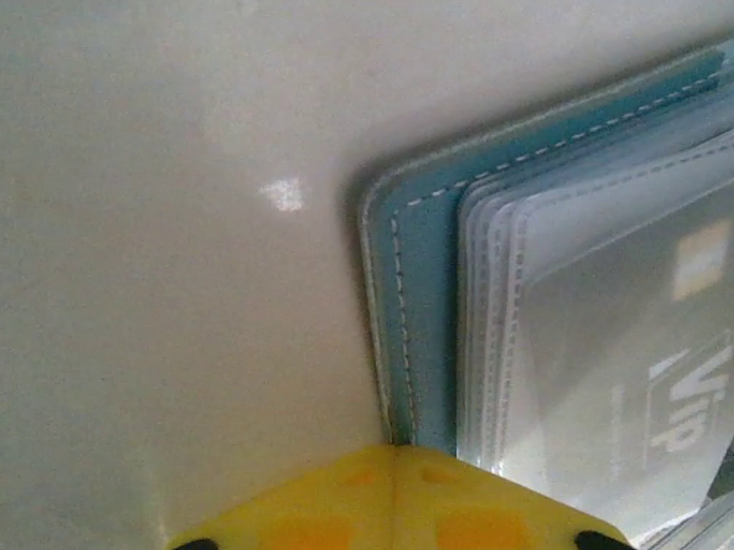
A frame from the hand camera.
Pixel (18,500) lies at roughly 6.0 centimetres from the camera.
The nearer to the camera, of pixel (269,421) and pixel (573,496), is pixel (269,421).
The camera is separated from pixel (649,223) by 6.9 centimetres.
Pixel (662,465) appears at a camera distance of 10.4 centimetres.
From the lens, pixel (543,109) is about 7.1 centimetres away.
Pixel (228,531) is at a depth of 6.7 centimetres.
